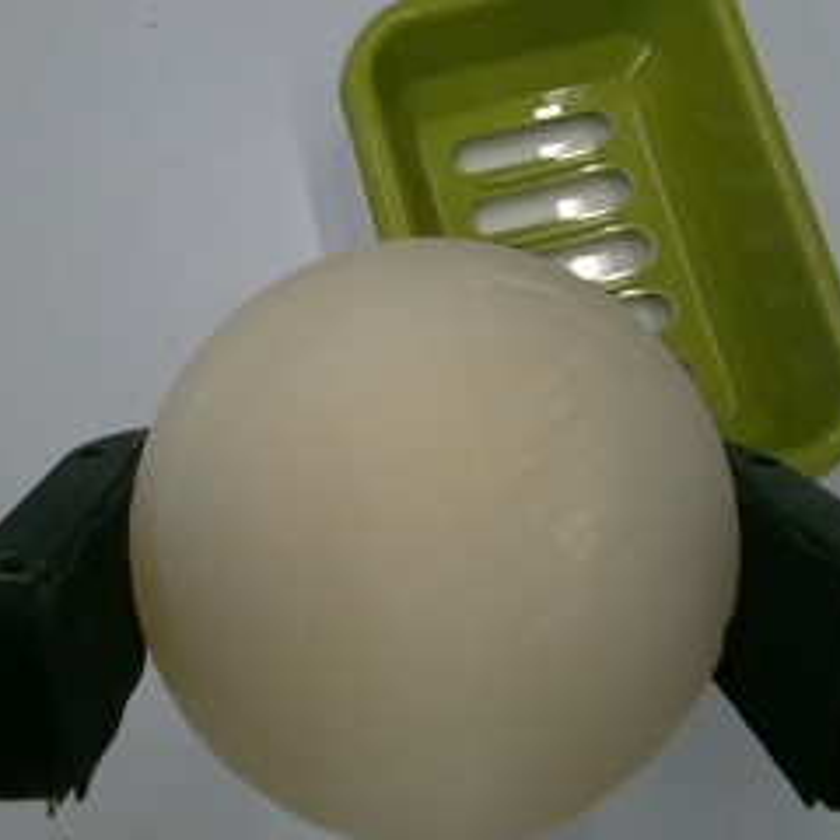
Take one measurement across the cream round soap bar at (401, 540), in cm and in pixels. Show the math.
True size: about 6.3 cm
Edge pixels: (134, 540), (736, 540)
Size in the image = 736 - 134 = 602 px
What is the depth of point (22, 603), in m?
0.064
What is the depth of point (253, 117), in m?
0.214
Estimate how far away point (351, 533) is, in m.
0.071
